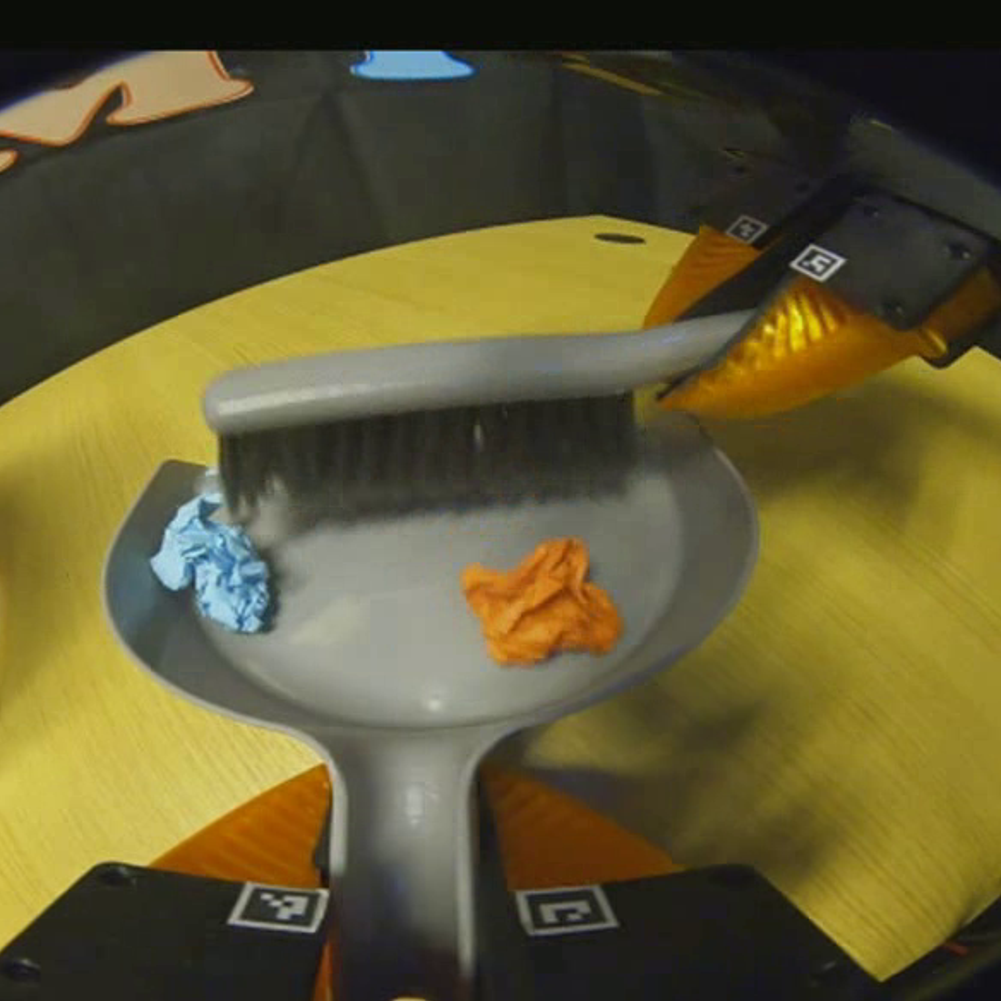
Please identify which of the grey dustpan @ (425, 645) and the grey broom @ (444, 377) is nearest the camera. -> The nearer one is the grey broom.
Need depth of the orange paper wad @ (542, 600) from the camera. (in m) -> It's roughly 0.166 m from the lens.
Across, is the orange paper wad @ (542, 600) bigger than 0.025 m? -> Yes
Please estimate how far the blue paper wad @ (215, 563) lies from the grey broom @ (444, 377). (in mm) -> It's about 108 mm.
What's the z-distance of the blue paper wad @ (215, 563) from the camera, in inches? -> I'd estimate 7.1 in.
